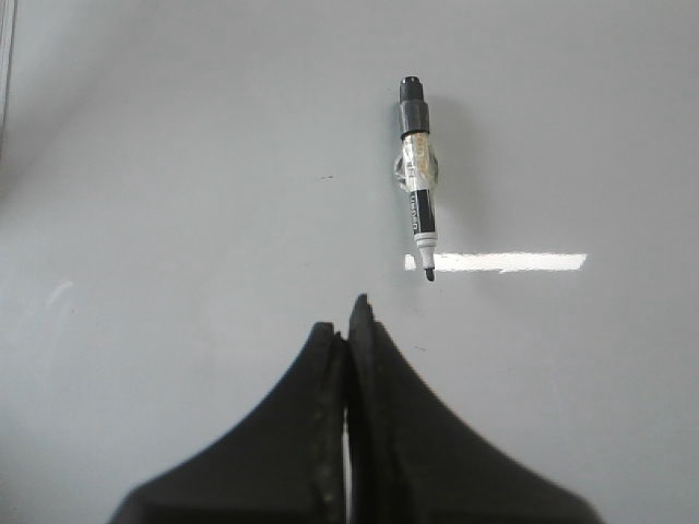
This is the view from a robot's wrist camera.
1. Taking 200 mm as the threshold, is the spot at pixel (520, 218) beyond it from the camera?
Yes
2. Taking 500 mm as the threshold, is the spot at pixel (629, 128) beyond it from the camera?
No
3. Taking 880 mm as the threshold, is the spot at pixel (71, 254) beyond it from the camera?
No
